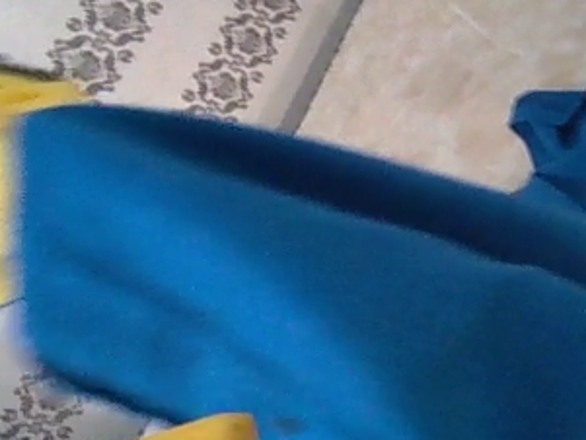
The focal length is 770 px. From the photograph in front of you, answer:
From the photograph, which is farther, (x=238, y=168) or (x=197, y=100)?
(x=197, y=100)

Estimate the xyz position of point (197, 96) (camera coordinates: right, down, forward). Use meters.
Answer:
(-0.101, -0.134, 0.849)

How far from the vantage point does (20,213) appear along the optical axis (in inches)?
5.90

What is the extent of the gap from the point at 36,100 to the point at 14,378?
67.5 centimetres

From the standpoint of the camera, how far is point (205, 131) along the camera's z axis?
0.153 meters

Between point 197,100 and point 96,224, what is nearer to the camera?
point 96,224

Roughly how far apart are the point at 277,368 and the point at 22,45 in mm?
703

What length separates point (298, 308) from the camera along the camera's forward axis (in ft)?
0.426

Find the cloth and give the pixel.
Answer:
[444,310]

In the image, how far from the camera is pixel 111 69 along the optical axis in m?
0.805

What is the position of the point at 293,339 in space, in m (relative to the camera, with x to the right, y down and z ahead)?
(0.000, 0.020, 0.131)

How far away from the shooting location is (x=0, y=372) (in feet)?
2.588

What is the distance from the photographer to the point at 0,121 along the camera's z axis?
16.5cm

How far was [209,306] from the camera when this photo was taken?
0.139m

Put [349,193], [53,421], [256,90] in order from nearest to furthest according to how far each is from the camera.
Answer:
1. [349,193]
2. [53,421]
3. [256,90]

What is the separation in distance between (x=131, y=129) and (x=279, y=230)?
37 mm

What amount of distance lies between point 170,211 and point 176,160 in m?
0.013

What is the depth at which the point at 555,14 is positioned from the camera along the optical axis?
55.6 cm
